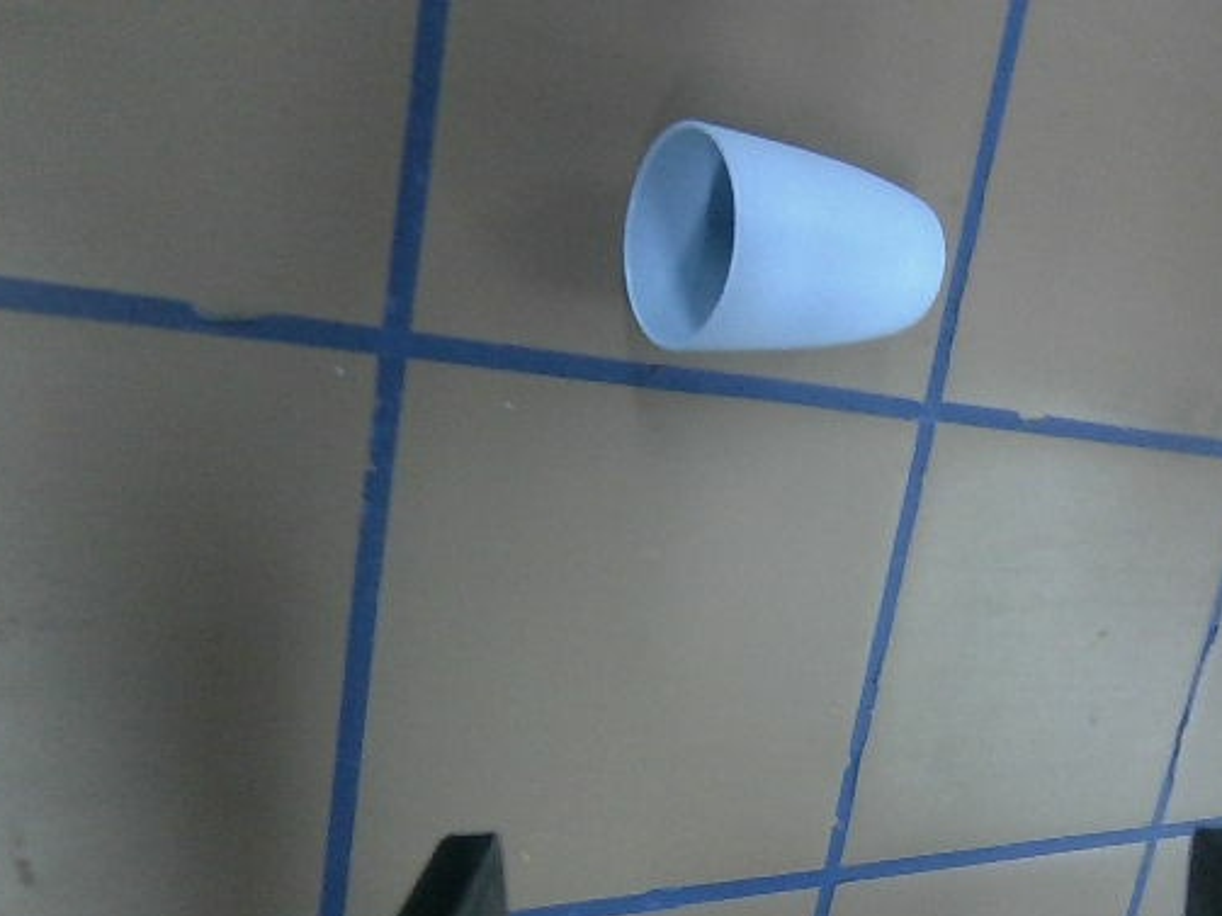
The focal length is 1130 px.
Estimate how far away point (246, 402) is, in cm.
37.8
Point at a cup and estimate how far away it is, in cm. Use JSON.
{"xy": [761, 244], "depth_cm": 37.5}
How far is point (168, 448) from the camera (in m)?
0.370
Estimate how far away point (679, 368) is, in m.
0.450
